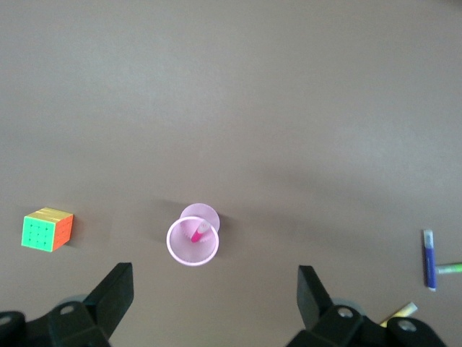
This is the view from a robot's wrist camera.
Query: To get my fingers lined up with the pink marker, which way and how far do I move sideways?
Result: 2.3 inches left
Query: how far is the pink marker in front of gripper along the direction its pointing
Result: Approximately 15.6 inches
